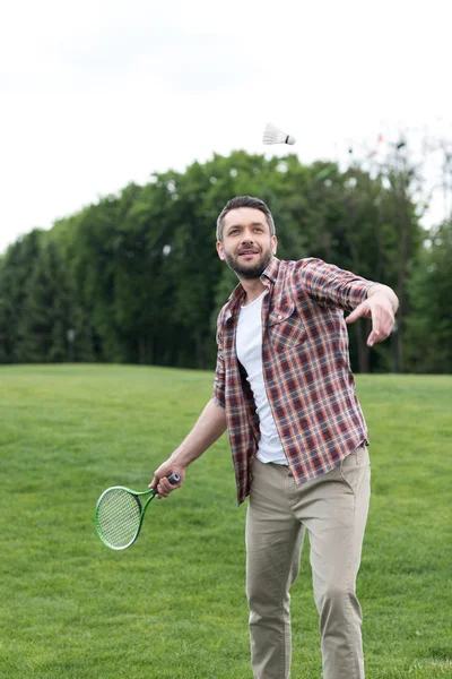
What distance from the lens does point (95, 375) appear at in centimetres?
3206

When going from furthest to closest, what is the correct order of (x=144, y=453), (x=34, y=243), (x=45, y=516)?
(x=34, y=243) → (x=144, y=453) → (x=45, y=516)

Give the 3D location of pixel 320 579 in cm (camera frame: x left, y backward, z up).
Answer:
(-43, -387, -110)

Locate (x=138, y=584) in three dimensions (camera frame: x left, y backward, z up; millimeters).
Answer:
(785, -7594, -2193)

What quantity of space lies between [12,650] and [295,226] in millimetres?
46097

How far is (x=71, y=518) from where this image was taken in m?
9.51

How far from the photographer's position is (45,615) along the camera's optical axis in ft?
22.4

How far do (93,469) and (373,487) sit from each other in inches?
144

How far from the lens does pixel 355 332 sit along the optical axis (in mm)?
53562

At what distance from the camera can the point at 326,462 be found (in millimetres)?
3912

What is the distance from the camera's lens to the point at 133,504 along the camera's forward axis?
477 centimetres

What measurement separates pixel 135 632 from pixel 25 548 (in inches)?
100

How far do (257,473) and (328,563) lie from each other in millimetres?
638

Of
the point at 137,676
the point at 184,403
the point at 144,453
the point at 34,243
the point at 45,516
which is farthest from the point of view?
the point at 34,243

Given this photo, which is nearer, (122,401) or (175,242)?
(122,401)

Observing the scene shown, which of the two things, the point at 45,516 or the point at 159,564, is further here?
the point at 45,516

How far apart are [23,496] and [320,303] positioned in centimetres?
727

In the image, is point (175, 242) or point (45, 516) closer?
point (45, 516)

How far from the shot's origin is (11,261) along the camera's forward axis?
7188cm

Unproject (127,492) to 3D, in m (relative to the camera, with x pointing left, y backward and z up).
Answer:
(0.56, -4.83, -0.87)

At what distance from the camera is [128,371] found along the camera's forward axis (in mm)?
33969

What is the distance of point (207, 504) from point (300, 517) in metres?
6.08

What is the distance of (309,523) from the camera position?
401 centimetres
